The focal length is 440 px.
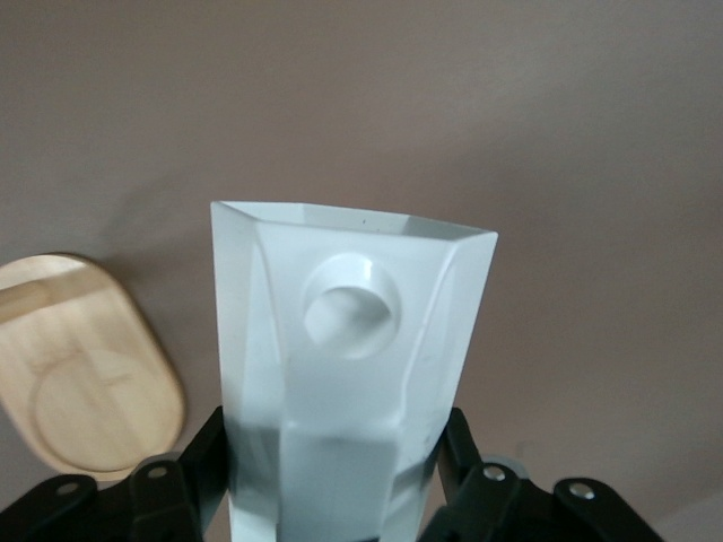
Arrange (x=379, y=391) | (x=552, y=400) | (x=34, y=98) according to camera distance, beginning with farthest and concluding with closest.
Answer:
(x=552, y=400), (x=34, y=98), (x=379, y=391)

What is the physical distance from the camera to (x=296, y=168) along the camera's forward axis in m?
0.388

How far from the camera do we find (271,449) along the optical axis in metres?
0.116

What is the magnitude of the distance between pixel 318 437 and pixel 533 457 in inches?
17.39

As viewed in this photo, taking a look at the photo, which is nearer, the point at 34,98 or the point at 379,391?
the point at 379,391

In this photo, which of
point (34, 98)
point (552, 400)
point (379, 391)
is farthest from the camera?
point (552, 400)

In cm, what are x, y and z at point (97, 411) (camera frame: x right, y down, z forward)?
(-23.8, 12.1, 38.7)

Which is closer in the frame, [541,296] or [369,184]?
[369,184]

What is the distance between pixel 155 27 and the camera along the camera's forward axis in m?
0.353

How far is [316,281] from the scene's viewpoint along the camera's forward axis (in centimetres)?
10.1

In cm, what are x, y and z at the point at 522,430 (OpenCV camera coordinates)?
(16.9, 16.6, 46.8)

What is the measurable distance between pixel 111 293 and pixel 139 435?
0.437 ft

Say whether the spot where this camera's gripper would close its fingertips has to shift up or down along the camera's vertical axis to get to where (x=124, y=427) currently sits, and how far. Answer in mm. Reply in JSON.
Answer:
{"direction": "down", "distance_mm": 75}

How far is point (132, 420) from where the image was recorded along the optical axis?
39.3 cm

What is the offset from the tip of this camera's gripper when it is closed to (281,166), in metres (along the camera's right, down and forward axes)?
(-0.063, -0.159, 0.222)

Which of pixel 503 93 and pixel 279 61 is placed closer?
pixel 279 61

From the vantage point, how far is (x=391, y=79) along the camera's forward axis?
0.387 meters

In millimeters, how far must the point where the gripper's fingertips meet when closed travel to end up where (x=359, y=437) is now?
56

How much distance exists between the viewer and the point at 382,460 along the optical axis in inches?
4.57

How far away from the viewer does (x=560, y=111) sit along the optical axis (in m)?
0.415

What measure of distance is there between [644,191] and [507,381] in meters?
0.238

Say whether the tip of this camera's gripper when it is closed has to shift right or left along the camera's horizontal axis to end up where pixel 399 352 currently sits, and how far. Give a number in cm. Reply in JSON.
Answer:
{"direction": "right", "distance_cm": 1.9}

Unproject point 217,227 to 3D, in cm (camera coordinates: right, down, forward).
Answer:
(-3.9, -1.3, 11.5)

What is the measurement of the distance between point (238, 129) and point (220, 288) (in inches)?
11.75

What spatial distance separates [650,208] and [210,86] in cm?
43.9

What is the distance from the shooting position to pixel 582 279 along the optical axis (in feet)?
1.468

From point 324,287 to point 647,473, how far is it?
1.871 ft
